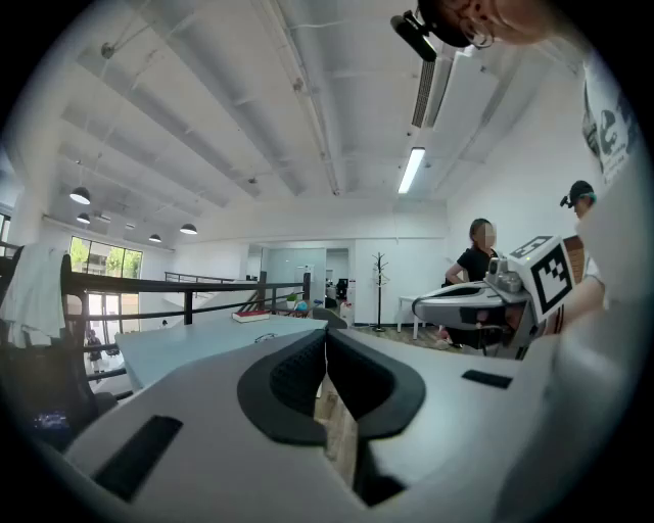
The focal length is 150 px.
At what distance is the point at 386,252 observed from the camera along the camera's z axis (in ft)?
12.20

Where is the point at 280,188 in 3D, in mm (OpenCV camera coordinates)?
(-1358, -2008, 4298)

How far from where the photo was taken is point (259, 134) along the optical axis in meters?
2.37

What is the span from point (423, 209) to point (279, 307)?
4156 millimetres

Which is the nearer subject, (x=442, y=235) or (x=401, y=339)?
(x=401, y=339)

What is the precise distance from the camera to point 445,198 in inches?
137.75

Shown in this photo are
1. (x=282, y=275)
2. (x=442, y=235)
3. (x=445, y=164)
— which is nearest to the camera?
(x=445, y=164)

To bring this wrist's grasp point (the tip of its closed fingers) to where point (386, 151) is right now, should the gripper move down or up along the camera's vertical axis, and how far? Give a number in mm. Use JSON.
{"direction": "up", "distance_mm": 2093}

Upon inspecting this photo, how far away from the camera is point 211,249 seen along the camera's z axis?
4.85 m

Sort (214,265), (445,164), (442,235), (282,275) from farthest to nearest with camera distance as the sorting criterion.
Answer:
(282,275)
(214,265)
(442,235)
(445,164)

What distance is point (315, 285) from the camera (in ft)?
18.32

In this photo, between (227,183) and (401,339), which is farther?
(227,183)

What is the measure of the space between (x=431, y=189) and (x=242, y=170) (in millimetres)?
4924

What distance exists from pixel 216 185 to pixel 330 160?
11.877 ft

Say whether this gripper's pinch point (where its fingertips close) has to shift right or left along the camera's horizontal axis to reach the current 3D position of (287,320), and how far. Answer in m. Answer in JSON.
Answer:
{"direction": "left", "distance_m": 0.342}

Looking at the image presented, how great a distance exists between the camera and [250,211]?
479.0 centimetres

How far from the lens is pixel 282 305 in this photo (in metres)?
1.98

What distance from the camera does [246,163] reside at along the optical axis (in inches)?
128.25

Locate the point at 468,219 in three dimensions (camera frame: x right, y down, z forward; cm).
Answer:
(306.3, -78.6, 257.5)

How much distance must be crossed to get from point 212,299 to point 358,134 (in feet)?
14.09

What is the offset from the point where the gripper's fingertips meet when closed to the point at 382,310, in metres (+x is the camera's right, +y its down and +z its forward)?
(1.349, 1.255, 3.352)

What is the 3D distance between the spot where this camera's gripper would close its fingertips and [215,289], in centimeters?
156.0

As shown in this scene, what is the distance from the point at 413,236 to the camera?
11.853 ft

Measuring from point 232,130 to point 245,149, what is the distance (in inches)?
22.76

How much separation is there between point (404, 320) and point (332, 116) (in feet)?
13.91

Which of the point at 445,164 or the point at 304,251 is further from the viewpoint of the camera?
the point at 304,251

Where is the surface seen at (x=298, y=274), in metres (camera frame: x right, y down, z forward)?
(-1.028, 0.709, 5.759)
